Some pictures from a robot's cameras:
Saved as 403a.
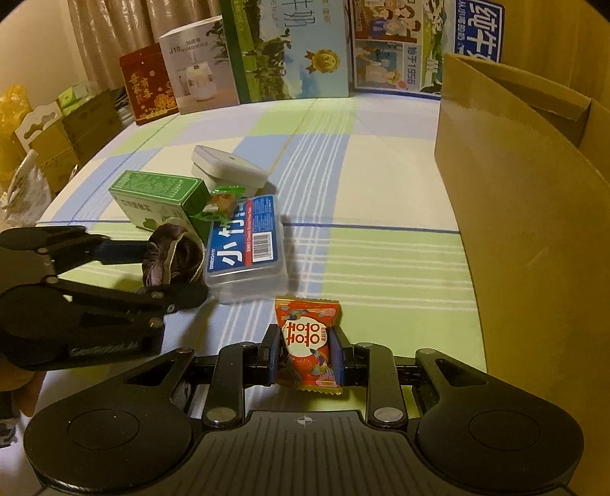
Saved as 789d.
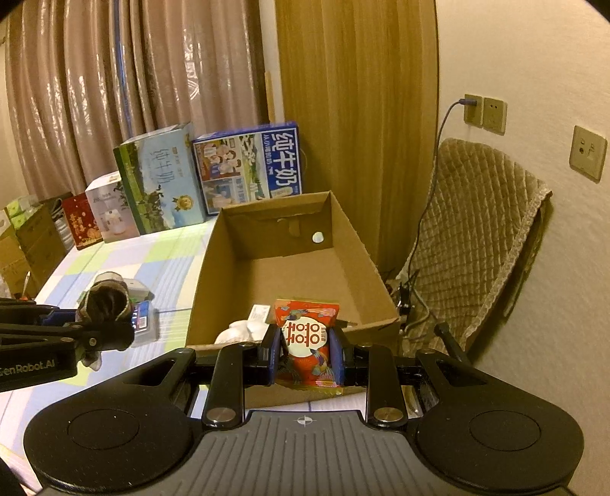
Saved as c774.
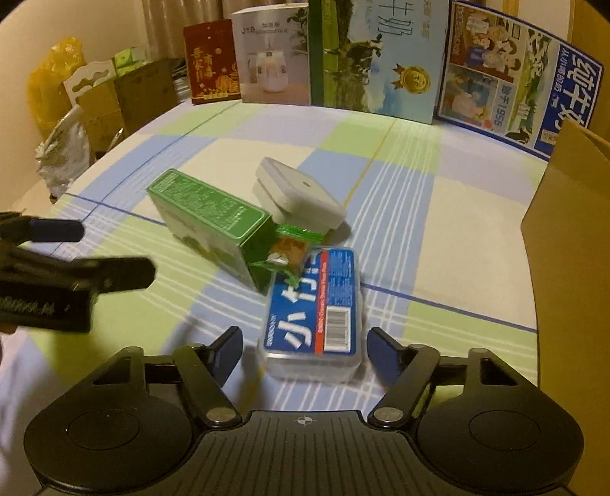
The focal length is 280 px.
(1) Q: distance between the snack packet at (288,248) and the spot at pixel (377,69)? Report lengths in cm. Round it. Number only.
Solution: 35
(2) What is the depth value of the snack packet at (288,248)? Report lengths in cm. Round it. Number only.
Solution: 17
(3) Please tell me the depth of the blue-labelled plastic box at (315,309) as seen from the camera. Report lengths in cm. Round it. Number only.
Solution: 15
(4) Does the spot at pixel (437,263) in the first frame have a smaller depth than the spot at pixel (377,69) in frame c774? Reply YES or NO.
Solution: YES.
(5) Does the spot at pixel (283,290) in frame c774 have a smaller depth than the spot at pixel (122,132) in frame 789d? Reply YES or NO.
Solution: YES.
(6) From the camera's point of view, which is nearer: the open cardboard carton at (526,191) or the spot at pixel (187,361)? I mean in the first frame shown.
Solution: spot at pixel (187,361)
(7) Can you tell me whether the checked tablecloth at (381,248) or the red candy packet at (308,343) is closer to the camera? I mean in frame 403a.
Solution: red candy packet
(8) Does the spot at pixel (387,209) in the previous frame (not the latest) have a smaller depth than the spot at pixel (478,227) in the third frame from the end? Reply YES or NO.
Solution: NO.
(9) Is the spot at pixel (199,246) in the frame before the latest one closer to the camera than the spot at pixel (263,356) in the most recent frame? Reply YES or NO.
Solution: NO.
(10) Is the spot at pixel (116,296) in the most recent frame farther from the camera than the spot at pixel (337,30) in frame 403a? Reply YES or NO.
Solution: NO.
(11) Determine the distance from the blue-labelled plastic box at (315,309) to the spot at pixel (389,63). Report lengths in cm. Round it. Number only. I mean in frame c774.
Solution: 38
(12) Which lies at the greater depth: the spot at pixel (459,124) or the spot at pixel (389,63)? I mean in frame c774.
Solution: spot at pixel (459,124)
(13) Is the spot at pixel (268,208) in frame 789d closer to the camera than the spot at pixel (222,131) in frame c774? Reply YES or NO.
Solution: NO.
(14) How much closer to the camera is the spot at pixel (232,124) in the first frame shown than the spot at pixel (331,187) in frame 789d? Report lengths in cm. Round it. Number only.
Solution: 47
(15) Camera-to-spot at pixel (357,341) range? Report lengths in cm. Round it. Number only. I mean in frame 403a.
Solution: 17
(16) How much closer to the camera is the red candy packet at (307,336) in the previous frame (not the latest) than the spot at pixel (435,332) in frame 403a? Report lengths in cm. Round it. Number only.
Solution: 3
